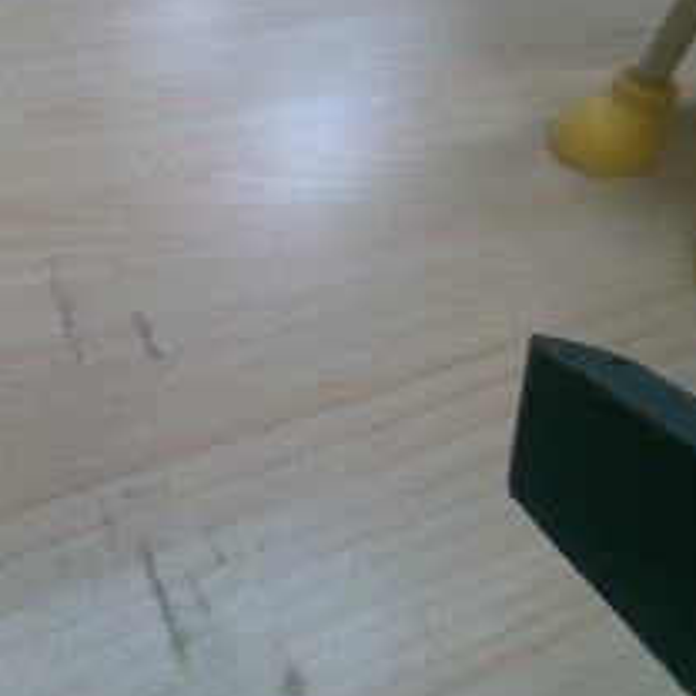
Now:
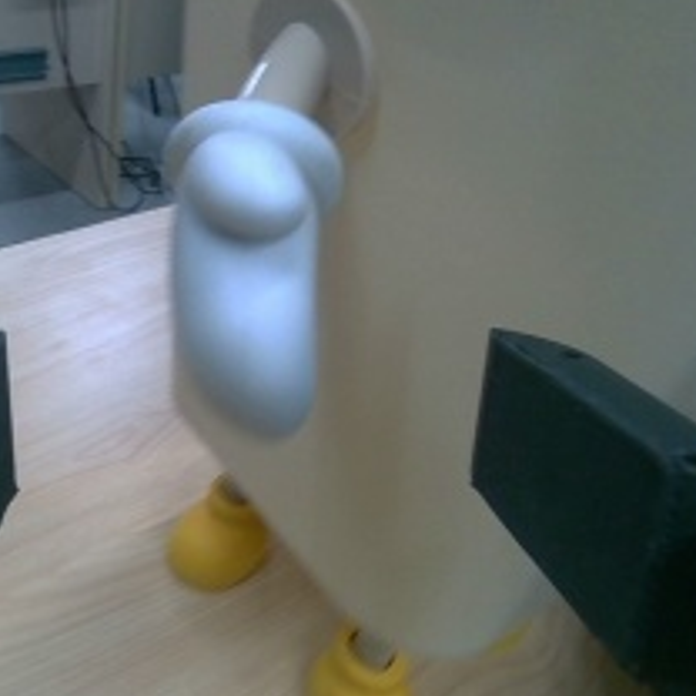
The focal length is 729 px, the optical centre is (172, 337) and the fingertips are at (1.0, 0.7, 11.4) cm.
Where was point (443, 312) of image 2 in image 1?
out of view
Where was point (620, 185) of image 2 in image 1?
out of view
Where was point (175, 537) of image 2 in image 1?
[566, 121]
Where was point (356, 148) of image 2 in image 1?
out of view
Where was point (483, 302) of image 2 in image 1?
out of view
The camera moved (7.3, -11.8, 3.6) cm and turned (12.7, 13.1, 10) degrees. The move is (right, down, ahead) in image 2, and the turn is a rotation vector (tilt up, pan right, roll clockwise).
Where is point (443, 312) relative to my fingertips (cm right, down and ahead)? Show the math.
Match in image 1: out of view, so can't triangulate
Depth ≈ 15.9 cm
Right of the camera = (x - centre x) * depth / focal length = (443 - 172) * 15.9 / 729 = 5.9 cm
Down from the camera = (y - centre y) * depth / focal length = (312 - 337) * 15.9 / 729 = -0.5 cm
From the fingertips = (right, down, depth) - fingertips = (5.9, -0.5, 15.9) - (1.0, 0.7, 11.4) = (4.9, -1.2, 4.5) cm
Between the fingers? no
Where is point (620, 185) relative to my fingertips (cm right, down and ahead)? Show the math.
Match in image 1: out of view, so can't triangulate
Depth ≈ 12.5 cm
Right of the camera = (x - centre x) * depth / focal length = (620 - 172) * 12.5 / 729 = 7.7 cm
Down from the camera = (y - centre y) * depth / focal length = (185 - 337) * 12.5 / 729 = -2.6 cm
From the fingertips = (right, down, depth) - fingertips = (7.7, -2.6, 12.5) - (1.0, 0.7, 11.4) = (6.7, -3.3, 1.1) cm
Between the fingers? no
